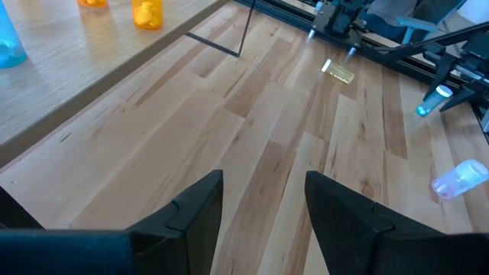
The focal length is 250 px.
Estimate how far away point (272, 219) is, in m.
0.28
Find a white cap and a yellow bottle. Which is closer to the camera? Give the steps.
White cap: at (444, 90), depth ≈ 46.9 cm
Yellow bottle: at (143, 19), depth ≈ 19.4 cm
Compare the depths: 19.4 < 46.9
Closer to the camera: yellow bottle
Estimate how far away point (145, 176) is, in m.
0.28
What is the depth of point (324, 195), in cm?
8.7
